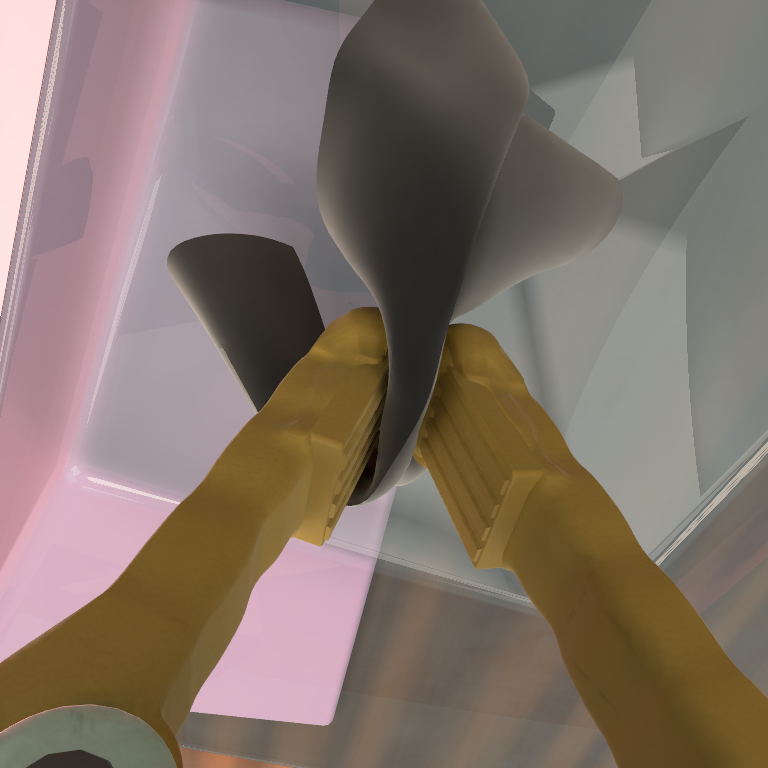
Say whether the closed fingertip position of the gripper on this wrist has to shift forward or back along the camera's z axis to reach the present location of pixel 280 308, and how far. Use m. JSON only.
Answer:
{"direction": "forward", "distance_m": 0.019}

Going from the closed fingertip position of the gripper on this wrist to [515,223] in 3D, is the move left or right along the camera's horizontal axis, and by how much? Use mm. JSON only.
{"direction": "right", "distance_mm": 21}

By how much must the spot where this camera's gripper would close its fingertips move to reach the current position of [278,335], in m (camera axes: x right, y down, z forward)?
(-0.028, -0.009, 0.011)

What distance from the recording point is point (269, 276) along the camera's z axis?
16.1cm

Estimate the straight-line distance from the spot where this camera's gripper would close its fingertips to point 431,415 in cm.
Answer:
1.3

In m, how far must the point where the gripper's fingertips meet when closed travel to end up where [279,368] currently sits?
0.027

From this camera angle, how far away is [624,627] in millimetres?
81

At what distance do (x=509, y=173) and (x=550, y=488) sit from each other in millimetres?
63

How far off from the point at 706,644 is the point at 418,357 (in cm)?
5.5

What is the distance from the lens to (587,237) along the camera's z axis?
0.158 m

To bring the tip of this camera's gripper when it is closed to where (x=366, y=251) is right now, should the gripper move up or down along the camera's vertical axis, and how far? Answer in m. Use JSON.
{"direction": "up", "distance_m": 0.020}

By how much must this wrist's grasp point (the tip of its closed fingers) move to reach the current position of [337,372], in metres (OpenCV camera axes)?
(-0.013, 0.000, -0.025)

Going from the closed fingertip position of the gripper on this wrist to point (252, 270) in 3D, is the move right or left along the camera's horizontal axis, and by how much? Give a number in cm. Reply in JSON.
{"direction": "left", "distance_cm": 3.6}

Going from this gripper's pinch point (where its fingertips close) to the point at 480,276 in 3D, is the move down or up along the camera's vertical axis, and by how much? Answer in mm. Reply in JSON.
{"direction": "up", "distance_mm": 18}

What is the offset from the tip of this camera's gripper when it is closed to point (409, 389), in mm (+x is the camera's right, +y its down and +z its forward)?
(-1, 3, -30)

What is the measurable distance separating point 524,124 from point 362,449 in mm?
78

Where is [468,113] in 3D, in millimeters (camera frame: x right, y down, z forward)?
(15, -47, 114)

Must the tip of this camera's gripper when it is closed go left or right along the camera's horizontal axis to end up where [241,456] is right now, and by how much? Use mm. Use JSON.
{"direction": "left", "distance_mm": 24}

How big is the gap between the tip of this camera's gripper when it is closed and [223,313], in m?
0.044

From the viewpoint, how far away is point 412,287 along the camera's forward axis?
0.103m
